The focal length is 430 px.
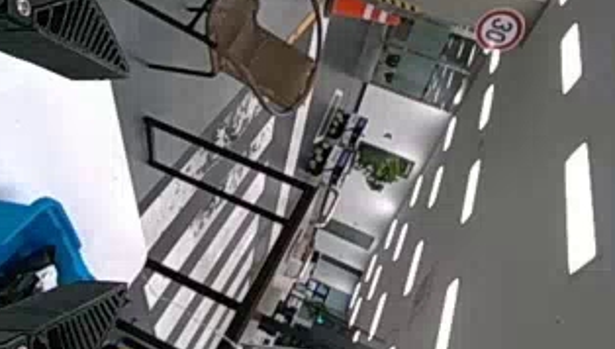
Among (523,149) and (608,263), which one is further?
(523,149)

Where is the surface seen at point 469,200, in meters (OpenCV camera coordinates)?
(2.403, 0.400, 6.536)

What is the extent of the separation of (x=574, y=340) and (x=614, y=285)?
0.446 metres

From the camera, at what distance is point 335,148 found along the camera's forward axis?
352.67 inches

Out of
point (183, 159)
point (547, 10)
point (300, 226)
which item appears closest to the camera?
point (300, 226)

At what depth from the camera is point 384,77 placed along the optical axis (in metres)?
10.017

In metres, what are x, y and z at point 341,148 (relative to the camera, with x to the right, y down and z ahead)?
(0.700, -0.553, 9.026)

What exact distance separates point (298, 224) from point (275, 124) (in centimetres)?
307.2

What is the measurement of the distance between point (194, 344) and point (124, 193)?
4.838 metres

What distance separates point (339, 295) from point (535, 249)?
715.7cm

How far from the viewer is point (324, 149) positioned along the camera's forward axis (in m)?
8.919

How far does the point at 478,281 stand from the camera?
190.87 inches

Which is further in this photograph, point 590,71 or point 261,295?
point 590,71

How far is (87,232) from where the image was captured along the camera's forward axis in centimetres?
64.7

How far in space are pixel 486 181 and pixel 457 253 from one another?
43.10 inches

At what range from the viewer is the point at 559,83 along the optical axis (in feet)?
16.368

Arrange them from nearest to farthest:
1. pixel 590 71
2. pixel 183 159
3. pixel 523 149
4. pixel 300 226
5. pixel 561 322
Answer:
pixel 300 226
pixel 183 159
pixel 561 322
pixel 590 71
pixel 523 149

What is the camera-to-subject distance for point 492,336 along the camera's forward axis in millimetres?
3999

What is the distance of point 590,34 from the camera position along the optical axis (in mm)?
4741

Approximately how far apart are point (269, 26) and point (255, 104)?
68.9 cm

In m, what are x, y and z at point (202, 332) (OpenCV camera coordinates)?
(-1.288, 1.938, 5.075)

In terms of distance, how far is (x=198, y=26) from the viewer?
2.258 m

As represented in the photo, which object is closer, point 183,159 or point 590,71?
point 183,159
